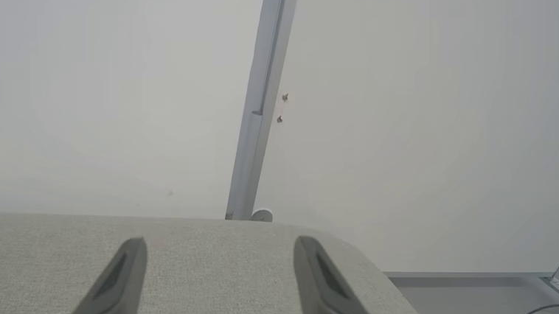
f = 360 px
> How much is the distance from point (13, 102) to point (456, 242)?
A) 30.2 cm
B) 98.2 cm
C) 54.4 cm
B)
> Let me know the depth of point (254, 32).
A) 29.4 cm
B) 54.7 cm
B)
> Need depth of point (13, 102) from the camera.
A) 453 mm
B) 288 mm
A)
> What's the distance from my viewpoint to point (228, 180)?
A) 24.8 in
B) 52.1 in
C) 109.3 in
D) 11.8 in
A)
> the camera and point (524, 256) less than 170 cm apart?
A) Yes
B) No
A)
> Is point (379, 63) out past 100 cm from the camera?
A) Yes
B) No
B)
